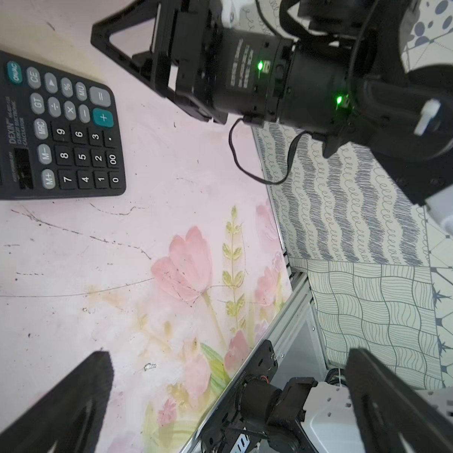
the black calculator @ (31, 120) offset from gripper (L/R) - Left by 0.180m.
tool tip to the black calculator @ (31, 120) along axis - 0.184m.
